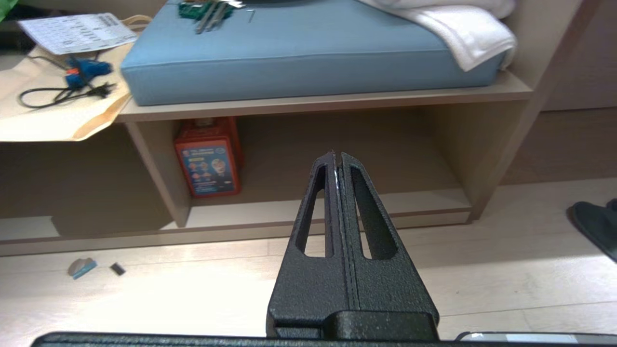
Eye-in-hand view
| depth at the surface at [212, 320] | 72.1 centimeters. |
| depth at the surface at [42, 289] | 77.5 centimeters. |
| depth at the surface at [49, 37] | 72.8 centimeters. |
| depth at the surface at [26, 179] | 95.3 centimeters. |
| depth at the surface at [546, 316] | 71.9 centimeters. |
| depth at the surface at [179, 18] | 65.3 centimeters. |
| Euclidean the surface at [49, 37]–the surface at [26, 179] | 48.4 centimeters. |
